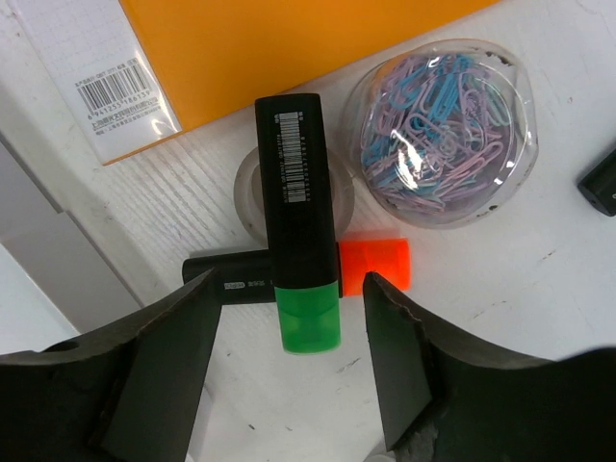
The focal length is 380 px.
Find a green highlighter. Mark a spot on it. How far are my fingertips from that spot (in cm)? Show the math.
Where the fingertips would meet: pixel (292, 278), depth ≈ 14.9 cm
Green highlighter: pixel (290, 119), depth ≈ 13.3 cm
Ahead = object depth - fingertip depth = 13.3 - 14.9 = -1.6 cm
Right of the fingertips ≈ 0.0 cm
Down from the fingertips ≈ -5.8 cm
Distance = √(ahead² + right² + down²) = √((-1.6)² + 0.0² + (-5.8)²) = 6.0 cm
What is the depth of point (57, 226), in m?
0.160
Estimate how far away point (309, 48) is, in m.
0.148
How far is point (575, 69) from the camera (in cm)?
16.1
